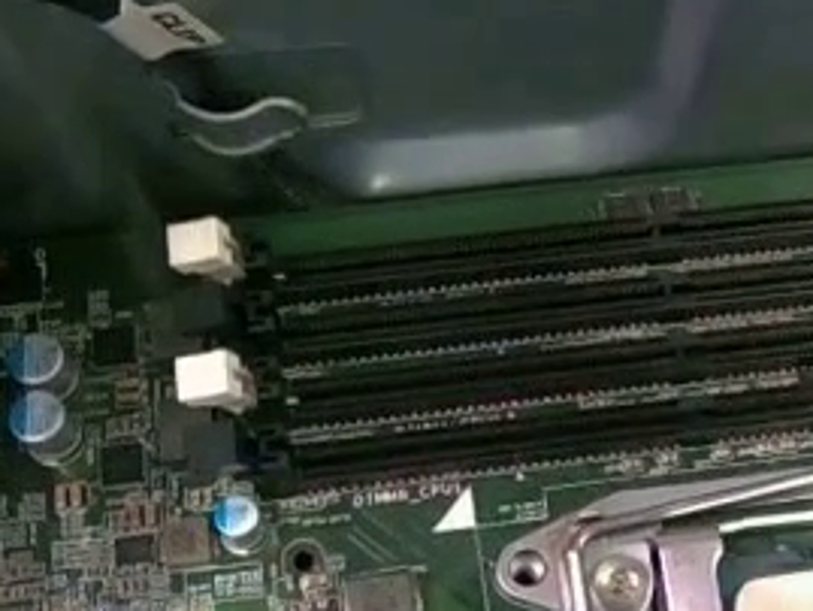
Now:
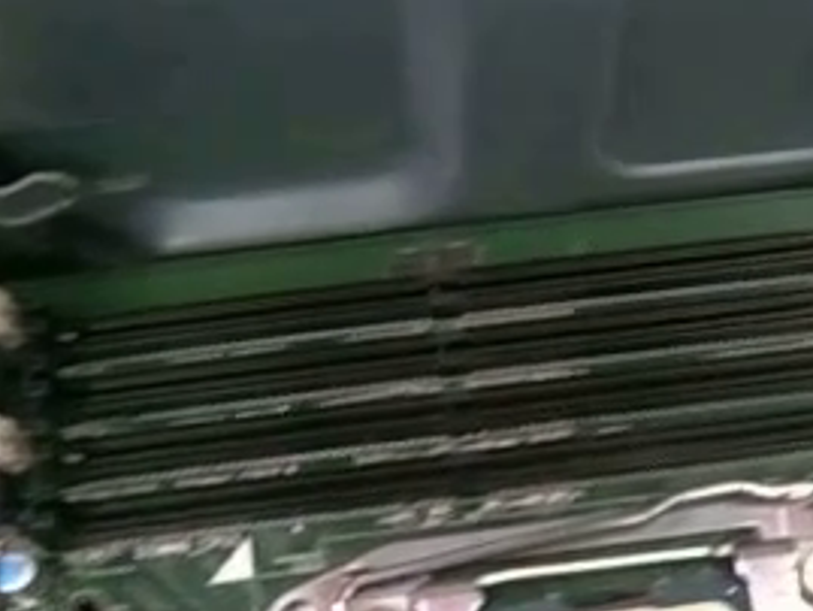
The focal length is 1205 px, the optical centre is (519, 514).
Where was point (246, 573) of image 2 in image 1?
[468, 522]
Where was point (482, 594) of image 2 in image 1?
[722, 542]
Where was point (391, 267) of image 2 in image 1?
[605, 211]
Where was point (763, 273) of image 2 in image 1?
out of view
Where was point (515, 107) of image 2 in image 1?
[764, 37]
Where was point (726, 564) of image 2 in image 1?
out of view
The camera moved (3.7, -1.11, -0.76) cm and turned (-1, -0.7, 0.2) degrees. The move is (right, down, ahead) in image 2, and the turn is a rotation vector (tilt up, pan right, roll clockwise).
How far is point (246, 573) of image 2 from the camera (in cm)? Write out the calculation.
Same point in image 1: (468, 522)
Lens distortion: small
Without the rotation = (468, 522) rotated by (1, 0.7, -0.2) degrees = (483, 501)
Parallax in x = 483 - 246 = 237 px
Pixels from centre = 483 - 519 = -36 px
Depth = (focal length * move right - pixels from centre * move ahead) / parallax = (1205 * 3.7 - (-36) * (-0.76)) / 237 = (4458.5 - 27.36) / 237 = 4431.14 / 237 = 18.7 cm
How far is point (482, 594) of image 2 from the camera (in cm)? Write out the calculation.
Same point in image 1: (722, 542)
Lens distortion: small
Without the rotation = (722, 542) rotated by (1, 0.7, -0.2) degrees = (737, 520)
Parallax in x = 737 - 482 = 255 px
Pixels from centre = 737 - 519 = 218 px
Depth = (focal length * move right - pixels from centre * move ahead) / parallax = (1205 * 3.7 - 218 * (-0.76)) / 255 = (4458.5 - (-165.68)) / 255 = 4624.18 / 255 = 18.1 cm
